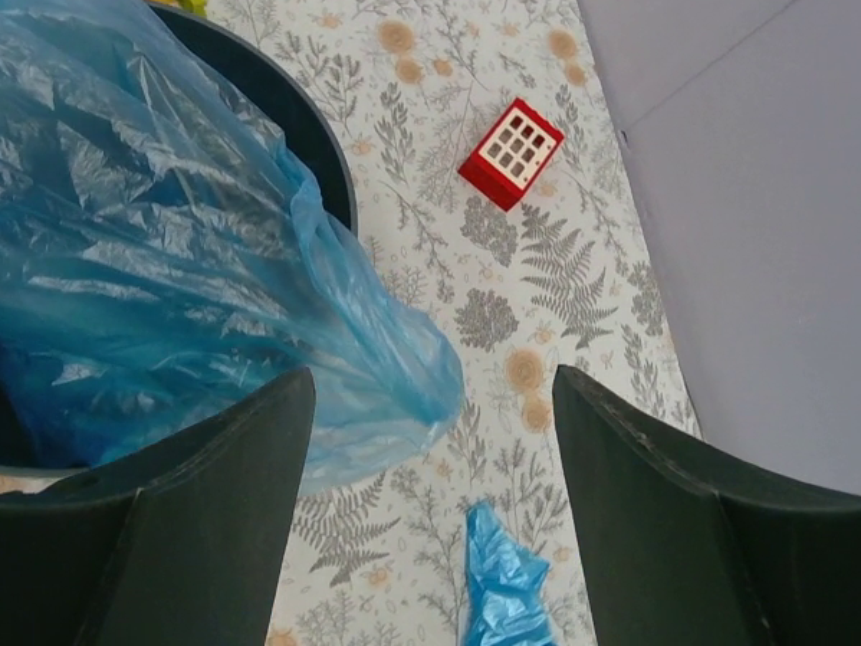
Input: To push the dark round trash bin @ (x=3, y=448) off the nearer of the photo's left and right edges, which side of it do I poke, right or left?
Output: right
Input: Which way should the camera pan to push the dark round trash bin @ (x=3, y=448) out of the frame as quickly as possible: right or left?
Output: right
